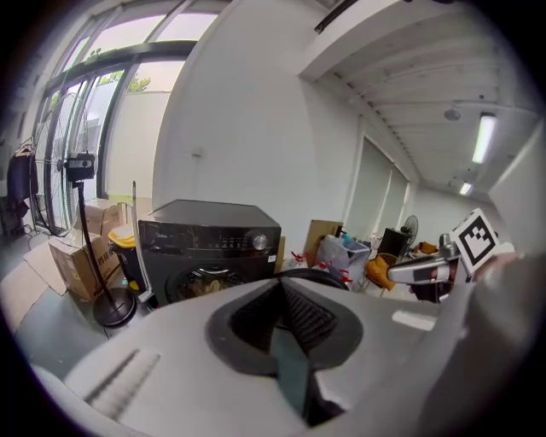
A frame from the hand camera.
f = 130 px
[request] Note to self: check how much farther the point at (381,187) is from the camera than the point at (277,104).
[reply] 132 cm.
[request] Pick the nearer of the point at (373,260) and the point at (363,189).
[reply] The point at (373,260).
[request] Estimate how far from the lens the point at (271,194) is.
[reply] 128 cm.
[request] How far back from the lens is the point at (325,178)?
[reply] 148 cm.
[request] how far between the point at (333,166) and the point at (363,189)
[reply] 107 cm.
